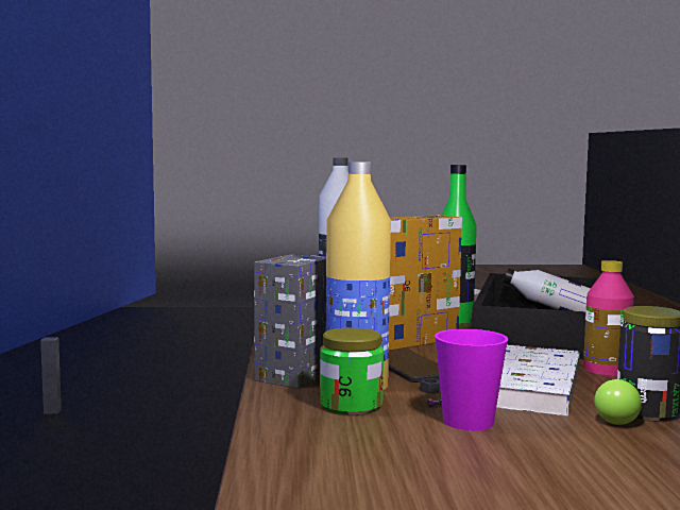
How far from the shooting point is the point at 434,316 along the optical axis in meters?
1.373

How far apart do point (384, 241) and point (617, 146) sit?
126.1 centimetres

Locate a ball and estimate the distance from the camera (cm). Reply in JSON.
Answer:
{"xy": [617, 402], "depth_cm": 95.1}

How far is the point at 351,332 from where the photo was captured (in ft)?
3.393

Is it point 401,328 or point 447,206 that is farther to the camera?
point 447,206

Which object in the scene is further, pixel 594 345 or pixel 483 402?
pixel 594 345

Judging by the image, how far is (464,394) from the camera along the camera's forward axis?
94.0 centimetres

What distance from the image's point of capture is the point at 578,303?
4.872 feet

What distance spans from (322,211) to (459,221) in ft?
1.180

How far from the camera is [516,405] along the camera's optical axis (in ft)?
3.373

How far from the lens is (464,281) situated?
1531mm

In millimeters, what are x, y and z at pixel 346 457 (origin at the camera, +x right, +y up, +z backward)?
(7, -217, -863)

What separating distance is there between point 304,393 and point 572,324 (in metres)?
0.465

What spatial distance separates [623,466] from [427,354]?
488 millimetres

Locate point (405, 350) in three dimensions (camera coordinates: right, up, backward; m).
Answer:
(0.105, -0.153, -1.296)

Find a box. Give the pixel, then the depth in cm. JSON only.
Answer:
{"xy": [289, 319], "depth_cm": 110.3}

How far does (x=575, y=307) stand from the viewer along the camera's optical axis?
4.884 feet

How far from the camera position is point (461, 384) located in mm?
939

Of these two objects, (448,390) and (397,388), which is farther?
(397,388)

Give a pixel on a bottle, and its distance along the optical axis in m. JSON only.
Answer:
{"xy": [548, 289], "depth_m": 1.496}
